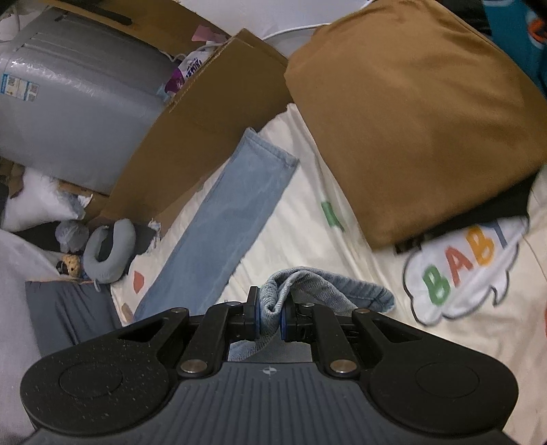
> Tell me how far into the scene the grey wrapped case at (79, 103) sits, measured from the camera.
About 49.0 cm from the camera.
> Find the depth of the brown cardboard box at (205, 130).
That's 58.5 cm.
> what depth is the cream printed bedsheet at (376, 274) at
It's 29.2 cm away.
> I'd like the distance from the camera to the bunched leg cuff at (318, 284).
About 12.9 cm from the camera.
